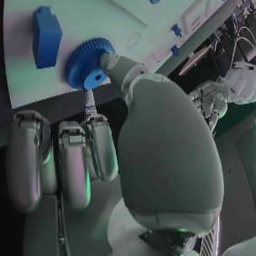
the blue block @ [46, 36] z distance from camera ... 3.7 centimeters
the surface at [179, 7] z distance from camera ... 12.0 centimeters
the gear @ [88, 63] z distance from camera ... 10.0 centimeters
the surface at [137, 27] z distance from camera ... 11.5 centimeters
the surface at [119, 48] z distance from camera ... 13.4 centimeters
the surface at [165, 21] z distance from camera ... 13.5 centimeters
